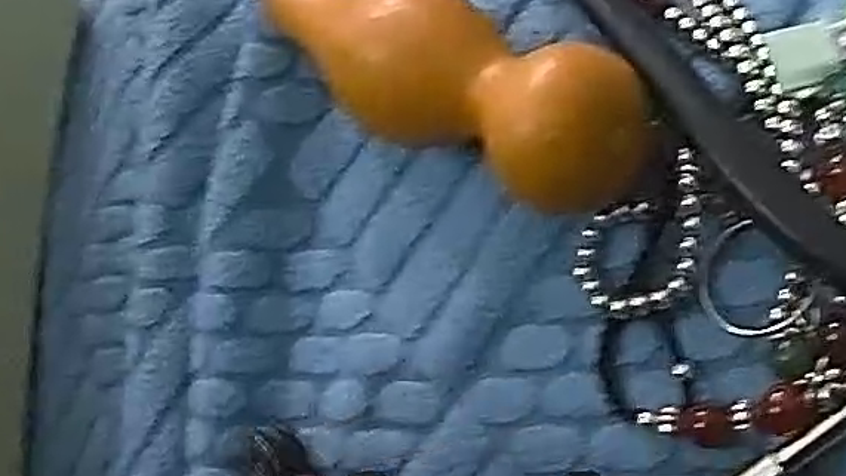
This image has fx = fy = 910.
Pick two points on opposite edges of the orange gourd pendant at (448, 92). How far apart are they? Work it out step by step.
Physical span: about 2.5 cm
Edges: (430, 145), (478, 11)
Apparent span = sqrt((478 - 430)^2 + (145 - 11)^2) = 142 px
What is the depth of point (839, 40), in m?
0.13
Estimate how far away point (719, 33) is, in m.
0.15
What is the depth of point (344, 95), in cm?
16.4
